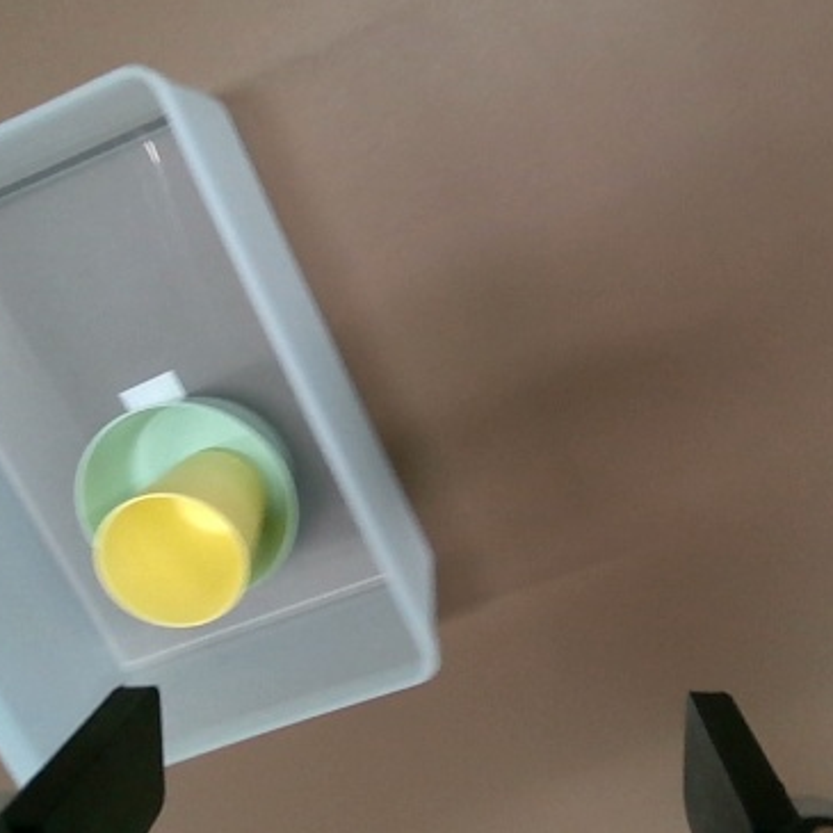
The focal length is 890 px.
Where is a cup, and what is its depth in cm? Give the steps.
Position in the image: (174, 542)
Edge pixels: (114, 599), (263, 493)
Size in pixels = sqrt((263 - 114)^2 + (599 - 493)^2) = 183 px
Actual size: about 9.3 cm
Depth = focal length * actual size / size in pixels = 890 * 9.3 / 183 = 45.2 cm
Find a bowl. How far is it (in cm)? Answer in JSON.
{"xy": [261, 466], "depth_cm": 52.5}
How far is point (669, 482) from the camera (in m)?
0.534
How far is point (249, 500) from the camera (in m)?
0.486
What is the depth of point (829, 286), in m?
0.495
